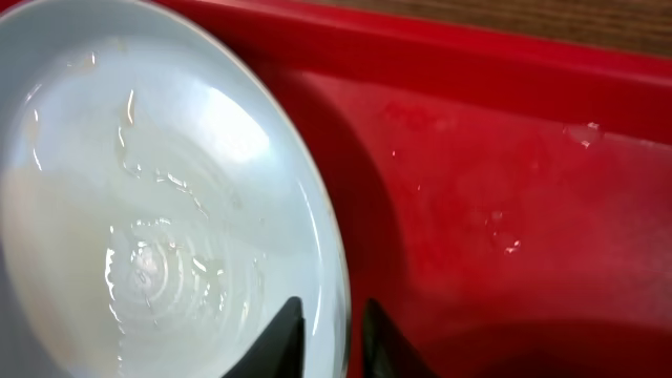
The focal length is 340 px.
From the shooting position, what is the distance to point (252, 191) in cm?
11.5

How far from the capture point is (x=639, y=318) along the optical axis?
0.092m

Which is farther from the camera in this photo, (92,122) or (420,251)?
(92,122)

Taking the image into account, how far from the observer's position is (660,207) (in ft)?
0.287

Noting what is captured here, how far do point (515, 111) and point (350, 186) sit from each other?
0.052 metres

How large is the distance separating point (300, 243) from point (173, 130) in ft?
0.201

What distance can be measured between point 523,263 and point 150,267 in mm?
131

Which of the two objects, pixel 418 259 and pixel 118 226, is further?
pixel 118 226

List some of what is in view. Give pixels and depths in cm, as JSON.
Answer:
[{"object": "wet aqua plate", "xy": [156, 210], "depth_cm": 12.8}]

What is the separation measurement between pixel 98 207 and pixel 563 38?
6.71 inches

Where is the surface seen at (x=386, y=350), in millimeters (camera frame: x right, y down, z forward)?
(10, 31, 64)

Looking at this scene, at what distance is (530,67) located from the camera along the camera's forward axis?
80 millimetres

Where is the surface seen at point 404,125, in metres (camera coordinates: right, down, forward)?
(0.022, -0.019, 0.102)

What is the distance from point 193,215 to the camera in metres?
0.123

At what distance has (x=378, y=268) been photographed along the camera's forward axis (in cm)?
11.0

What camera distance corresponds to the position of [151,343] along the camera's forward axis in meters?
0.136

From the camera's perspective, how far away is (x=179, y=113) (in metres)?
0.119

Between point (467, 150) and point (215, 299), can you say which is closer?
point (467, 150)
